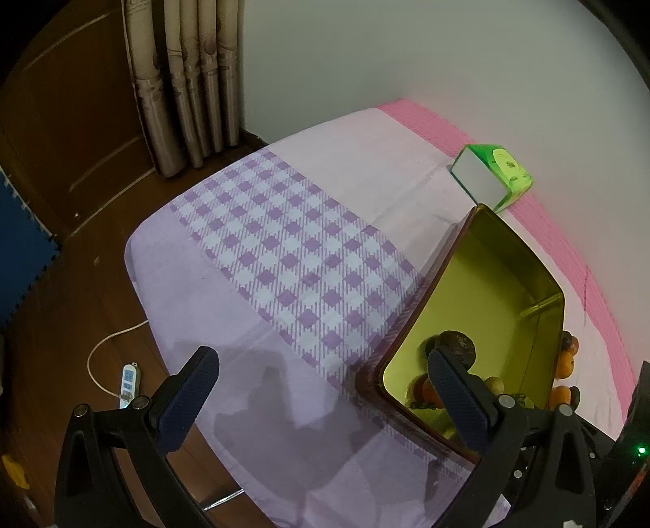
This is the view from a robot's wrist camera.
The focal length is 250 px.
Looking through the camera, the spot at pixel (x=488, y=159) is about 0.265 m away.
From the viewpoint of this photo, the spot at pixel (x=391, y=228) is 0.252 m away.
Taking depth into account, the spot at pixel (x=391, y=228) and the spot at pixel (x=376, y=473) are 0.233 m apart.
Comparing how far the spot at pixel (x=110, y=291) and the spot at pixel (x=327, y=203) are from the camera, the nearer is the spot at pixel (x=327, y=203).
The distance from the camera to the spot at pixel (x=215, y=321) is 0.184 m.
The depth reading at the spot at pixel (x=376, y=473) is 0.150 m.
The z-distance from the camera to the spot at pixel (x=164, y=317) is 0.176 m.
